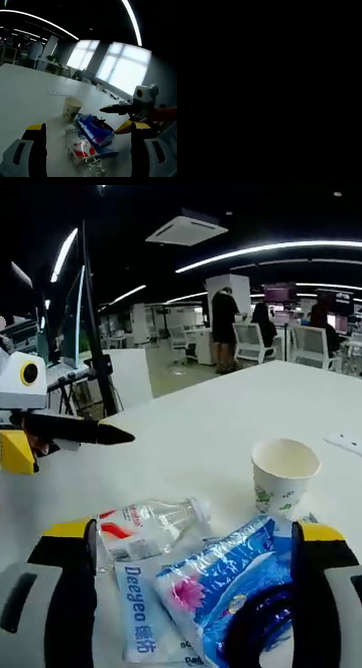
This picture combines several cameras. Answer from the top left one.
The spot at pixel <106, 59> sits 116 in from the camera.
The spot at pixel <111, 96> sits 55 in from the camera.
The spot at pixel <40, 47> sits 74 in from the camera.
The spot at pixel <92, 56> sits 133 in from the camera.
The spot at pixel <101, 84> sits 115 in from the camera.
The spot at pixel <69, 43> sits 187 in from the camera.
